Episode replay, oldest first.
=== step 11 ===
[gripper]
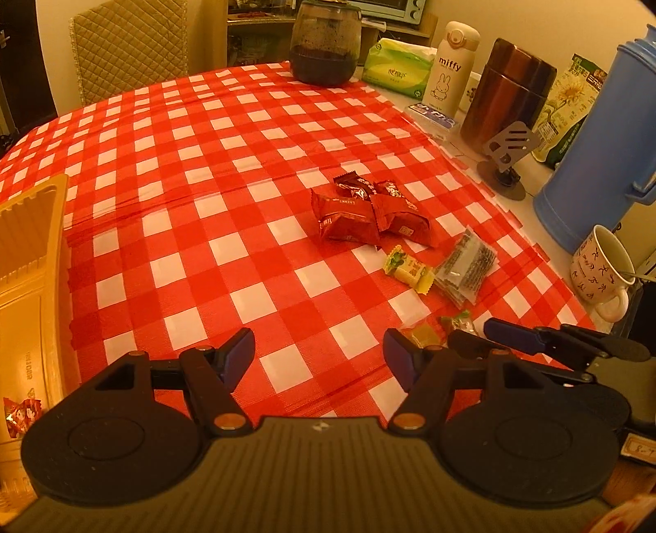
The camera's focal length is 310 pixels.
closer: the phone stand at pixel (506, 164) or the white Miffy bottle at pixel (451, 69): The phone stand
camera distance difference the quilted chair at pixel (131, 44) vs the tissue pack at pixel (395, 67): 203mm
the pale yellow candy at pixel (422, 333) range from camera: 217mm
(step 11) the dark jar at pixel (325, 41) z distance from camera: 422mm
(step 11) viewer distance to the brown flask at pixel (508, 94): 344mm
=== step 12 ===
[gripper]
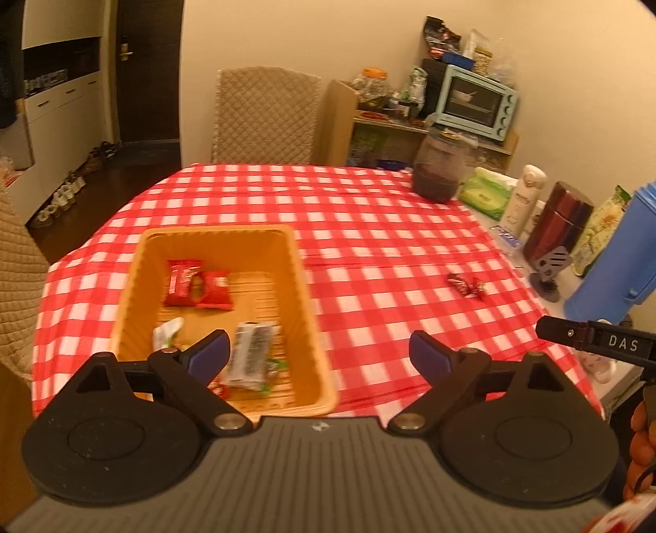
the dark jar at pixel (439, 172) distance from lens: 670mm
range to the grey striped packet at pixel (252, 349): 310mm
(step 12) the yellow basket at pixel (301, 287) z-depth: 344mm
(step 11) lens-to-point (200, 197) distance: 283mm
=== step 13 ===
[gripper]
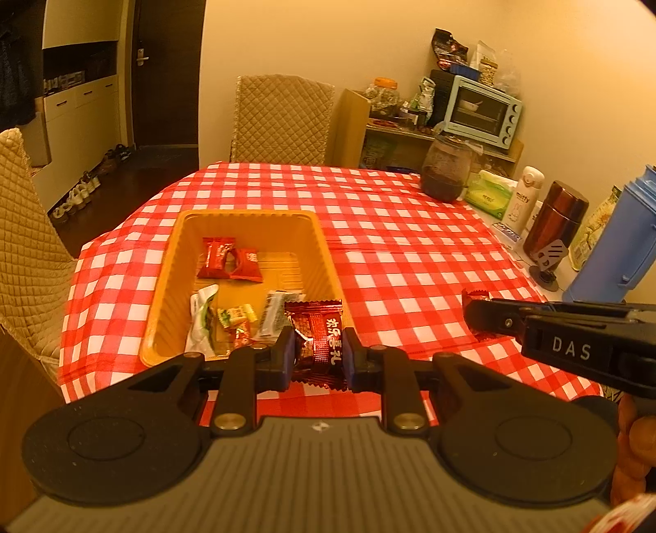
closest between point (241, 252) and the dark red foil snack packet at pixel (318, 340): The dark red foil snack packet at pixel (318, 340)
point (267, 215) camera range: 465mm
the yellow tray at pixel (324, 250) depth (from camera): 412mm
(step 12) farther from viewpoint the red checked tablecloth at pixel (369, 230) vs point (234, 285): The red checked tablecloth at pixel (369, 230)
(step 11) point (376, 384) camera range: 198mm
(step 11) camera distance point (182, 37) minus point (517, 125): 461mm
